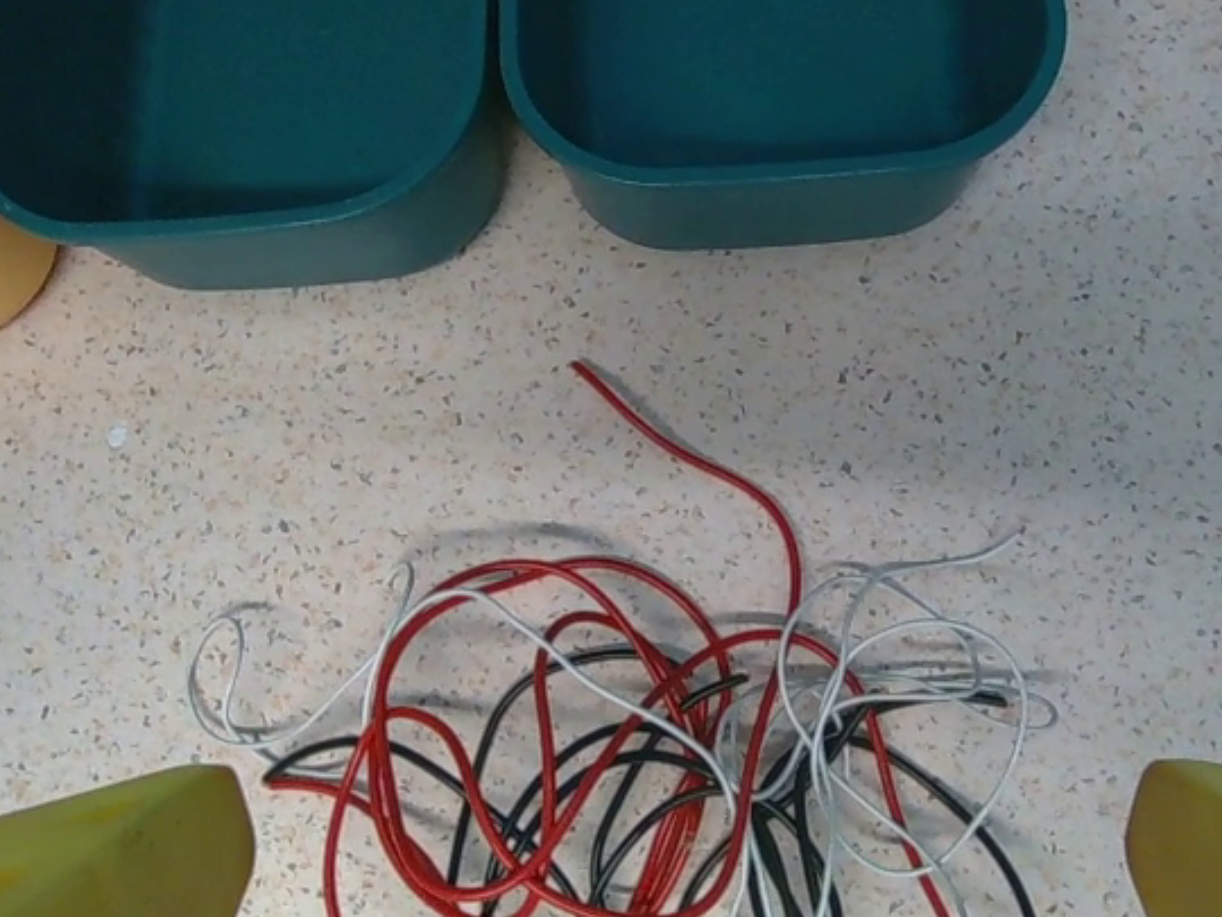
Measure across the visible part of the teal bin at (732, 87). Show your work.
Actual size ≈ 15.3 cm
Edge pixels: (508, 89), (1048, 89)
Apparent size = 1048 − 508 = 540 px
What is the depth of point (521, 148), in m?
0.325
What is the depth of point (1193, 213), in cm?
30.4
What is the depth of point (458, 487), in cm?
29.7
